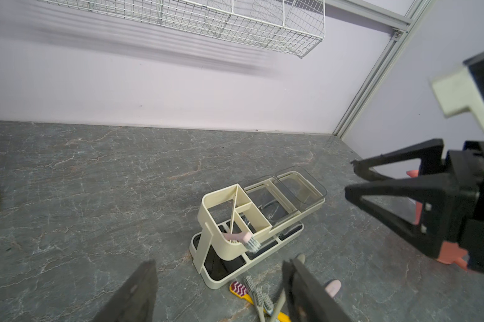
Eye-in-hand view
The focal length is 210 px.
Q1. I want to know the distance between the gripper fingertips and the toothbrush holder @ (210, 228).
Options: 18.2 cm | 9.0 cm
A1. 18.2 cm

